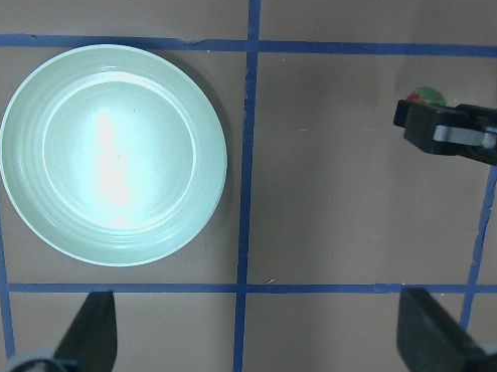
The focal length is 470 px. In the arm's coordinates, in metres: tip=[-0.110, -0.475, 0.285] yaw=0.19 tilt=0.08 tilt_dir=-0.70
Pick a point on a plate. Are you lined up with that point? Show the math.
Plate: at (112, 156)
Spot straight below the gripper: (226, 149)
Offset right in the picture ≈ -0.104 m
Offset up in the picture ≈ -0.005 m
Picture right, in the arm's axes = (cos(yaw), sin(yaw)) = (cos(0.19), sin(0.19)) = (0.982, 0.189)
Picture up, in the arm's axes = (-sin(yaw), cos(yaw)) = (-0.189, 0.982)
Move = offset right × picture right + offset up × picture up = -0.104 × (0.982, 0.189) + (-0.005) × (-0.189, 0.982) = (-0.101, -0.025) m
Target = tip + move = (-0.110, -0.475) + (-0.101, -0.025) = (-0.211, -0.500) m
Length of the move = √((-0.101)² + (-0.025)²) = 0.104 m
Lined up (within 0.02 m)? 0.104 ≥ 0.02, so no
